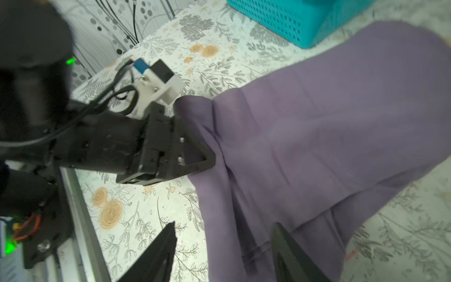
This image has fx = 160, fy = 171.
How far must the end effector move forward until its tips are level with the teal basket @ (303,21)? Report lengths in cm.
25.5
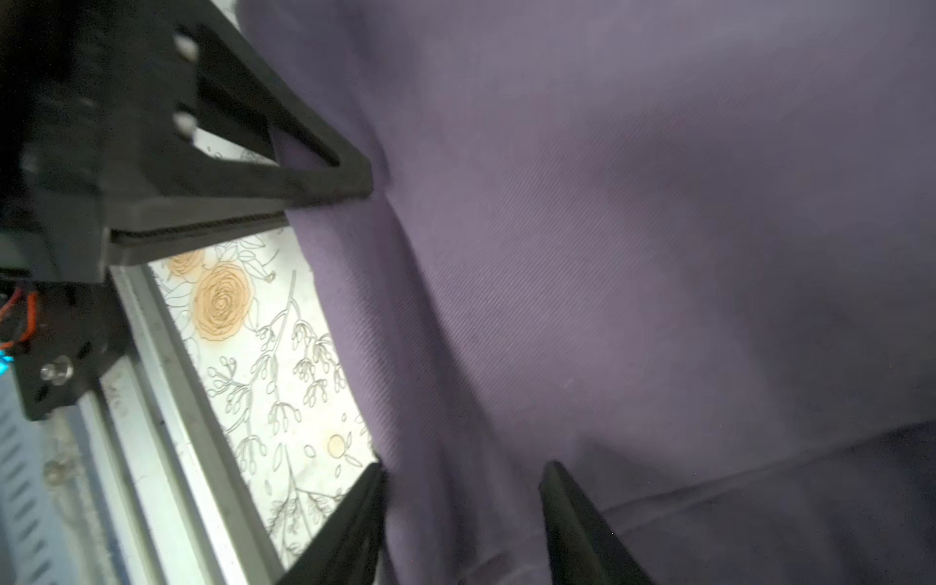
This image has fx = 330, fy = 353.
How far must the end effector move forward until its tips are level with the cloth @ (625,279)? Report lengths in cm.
4.0
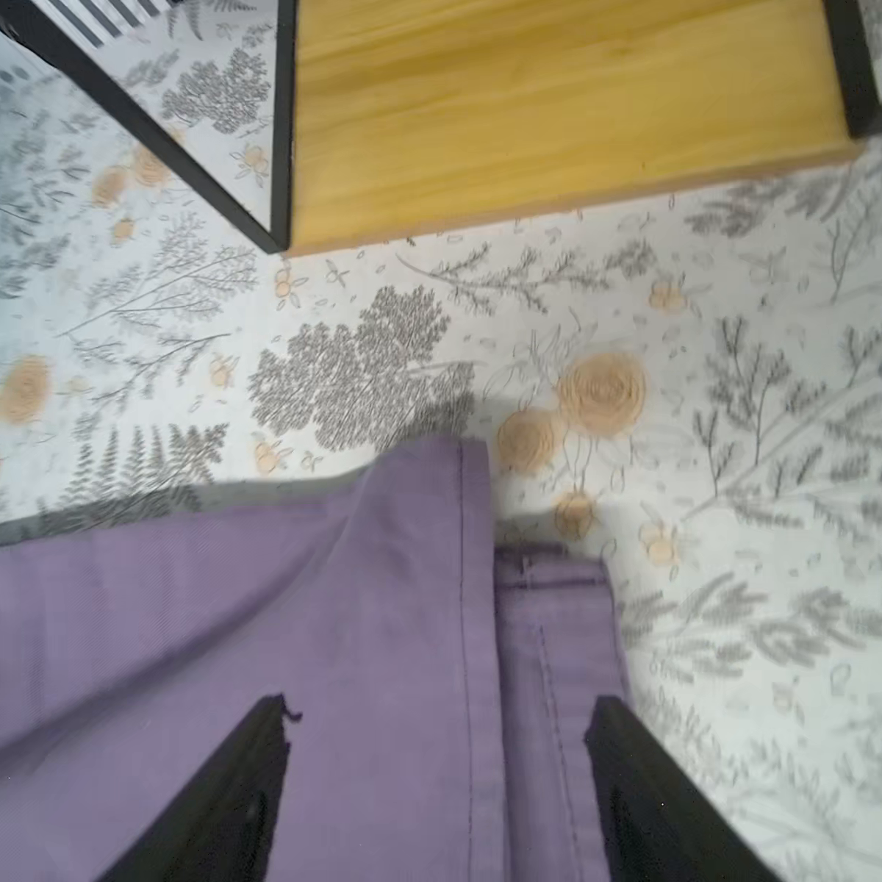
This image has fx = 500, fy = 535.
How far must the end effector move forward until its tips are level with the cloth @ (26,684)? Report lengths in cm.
13.2
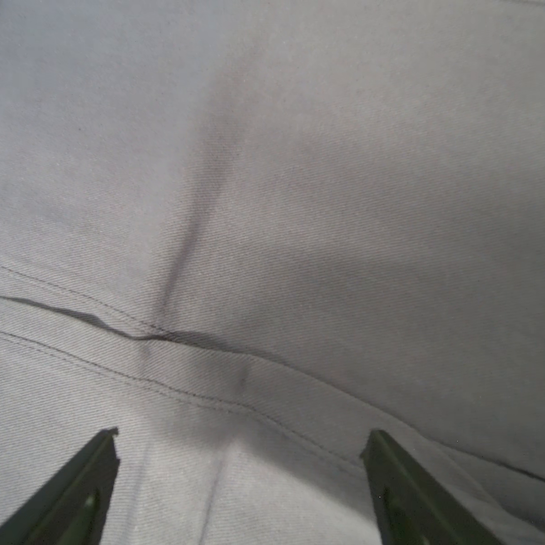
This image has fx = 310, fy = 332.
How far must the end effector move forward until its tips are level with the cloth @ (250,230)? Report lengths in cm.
8.8
